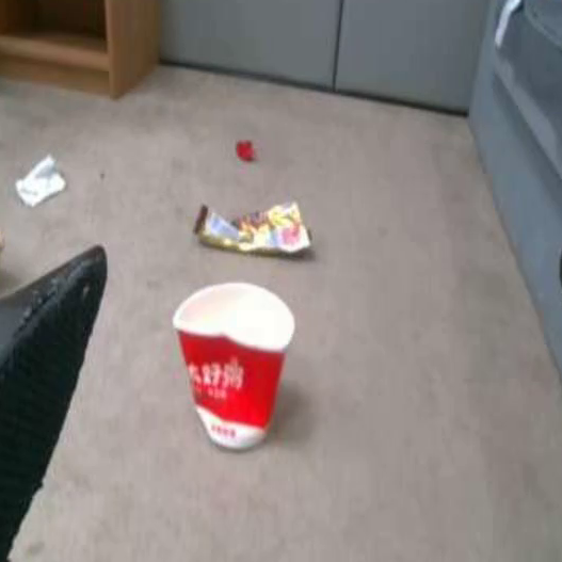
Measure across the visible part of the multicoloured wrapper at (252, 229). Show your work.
Real span ≈ 19.2 cm
Opposite edges: (194, 229), (307, 229)
Span in pixels = 307 - 194 = 113 px
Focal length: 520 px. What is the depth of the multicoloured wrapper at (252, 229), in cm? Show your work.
Depth = focal length * real span / span in pixels = 520 * 19.2 / 113 = 88.4 cm
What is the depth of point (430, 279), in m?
0.840
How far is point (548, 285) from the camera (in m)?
0.783
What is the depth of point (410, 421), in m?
0.598
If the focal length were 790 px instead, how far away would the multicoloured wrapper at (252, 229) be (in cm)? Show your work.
Depth = focal length * real span / span in pixels = 790 * 19.2 / 113 = 134.2 cm
